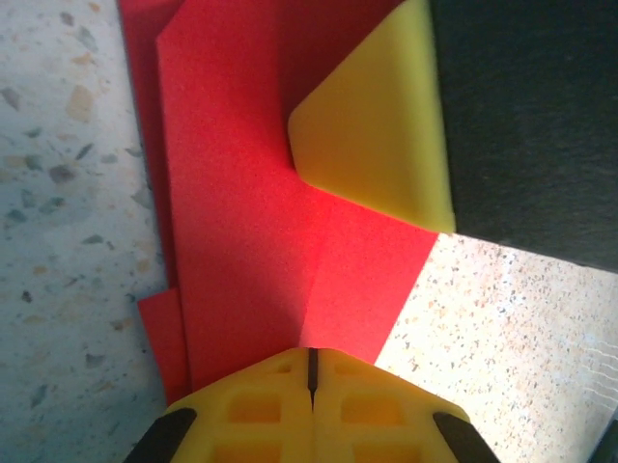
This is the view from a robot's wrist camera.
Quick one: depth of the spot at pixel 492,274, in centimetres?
15.9 cm.
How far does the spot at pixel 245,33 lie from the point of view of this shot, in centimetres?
7.4 cm.
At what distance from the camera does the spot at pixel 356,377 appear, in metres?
0.074 m.
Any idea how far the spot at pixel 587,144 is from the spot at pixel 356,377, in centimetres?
5.5 cm.
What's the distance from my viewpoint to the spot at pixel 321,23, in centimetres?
8.4 cm.
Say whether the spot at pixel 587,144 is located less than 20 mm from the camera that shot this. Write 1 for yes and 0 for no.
0
